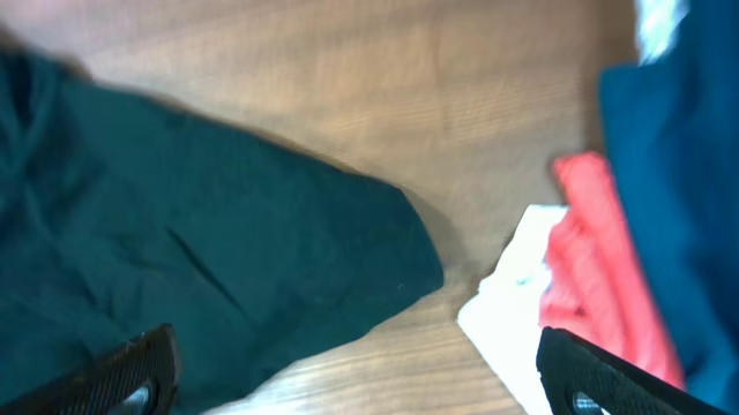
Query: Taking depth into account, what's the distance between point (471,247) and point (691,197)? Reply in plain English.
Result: Measured point to point, point (471,247) and point (691,197) are 14 centimeters apart.
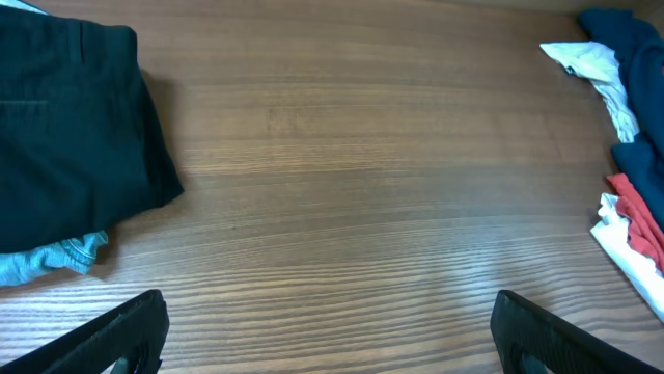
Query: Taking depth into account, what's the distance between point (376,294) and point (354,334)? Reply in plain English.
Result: Measured point to point, point (376,294) and point (354,334) are 5 centimeters apart.
